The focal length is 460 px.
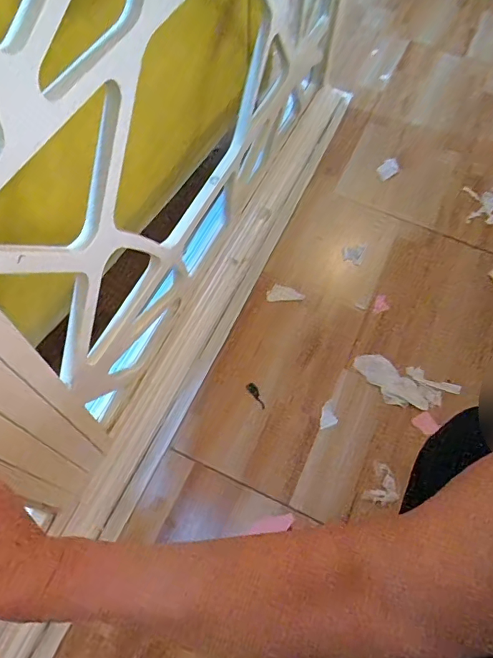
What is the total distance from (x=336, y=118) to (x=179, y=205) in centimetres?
69.2

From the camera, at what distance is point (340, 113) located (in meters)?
1.34

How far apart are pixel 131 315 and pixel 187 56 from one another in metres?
0.43

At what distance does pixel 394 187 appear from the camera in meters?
1.58

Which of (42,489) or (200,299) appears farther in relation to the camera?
(200,299)

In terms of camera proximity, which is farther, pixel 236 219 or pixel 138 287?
pixel 236 219

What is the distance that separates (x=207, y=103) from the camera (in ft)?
2.64

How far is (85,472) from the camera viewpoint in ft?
1.90

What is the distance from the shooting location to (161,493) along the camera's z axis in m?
0.65

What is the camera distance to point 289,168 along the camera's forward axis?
3.652ft

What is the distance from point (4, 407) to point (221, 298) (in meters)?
0.47

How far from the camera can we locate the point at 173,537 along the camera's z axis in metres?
0.63

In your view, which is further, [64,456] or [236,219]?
[236,219]

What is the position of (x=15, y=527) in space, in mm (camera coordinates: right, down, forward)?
(-148, 127, 294)

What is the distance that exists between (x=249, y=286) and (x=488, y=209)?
0.70 m

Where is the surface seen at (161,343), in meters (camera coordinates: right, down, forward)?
(-0.131, 0.023, 0.715)

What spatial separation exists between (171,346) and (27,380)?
352mm

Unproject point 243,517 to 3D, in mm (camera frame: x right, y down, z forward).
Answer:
(-4, 270, 659)

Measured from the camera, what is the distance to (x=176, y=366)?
2.419 ft

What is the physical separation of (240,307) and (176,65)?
1.327 ft

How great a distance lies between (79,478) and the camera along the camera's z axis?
572mm

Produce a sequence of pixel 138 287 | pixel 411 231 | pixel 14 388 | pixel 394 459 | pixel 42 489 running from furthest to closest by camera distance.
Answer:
pixel 411 231, pixel 394 459, pixel 138 287, pixel 42 489, pixel 14 388

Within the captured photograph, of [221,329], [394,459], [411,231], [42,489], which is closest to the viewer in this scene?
[42,489]
